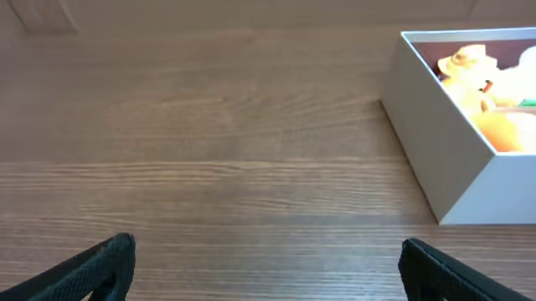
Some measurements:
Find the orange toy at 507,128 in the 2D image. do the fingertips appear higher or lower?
lower
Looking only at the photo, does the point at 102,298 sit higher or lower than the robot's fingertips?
lower
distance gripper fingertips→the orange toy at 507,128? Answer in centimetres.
24.6 centimetres
